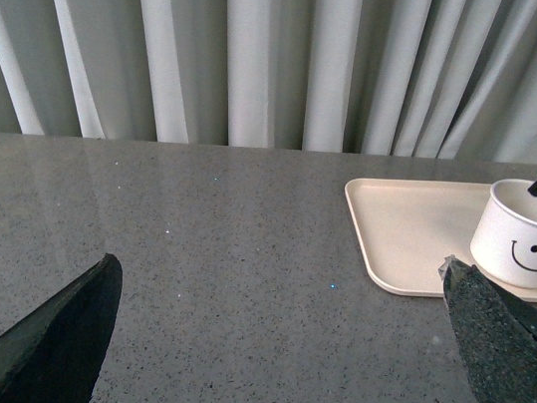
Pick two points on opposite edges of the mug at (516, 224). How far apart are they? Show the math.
Actual size ≈ 11.7 cm
Edge pixels: (516, 180), (516, 285)
Size in the image = 285 - 180 = 105 px
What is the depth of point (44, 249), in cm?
46.0
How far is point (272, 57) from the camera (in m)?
0.599
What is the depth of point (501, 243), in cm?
39.4
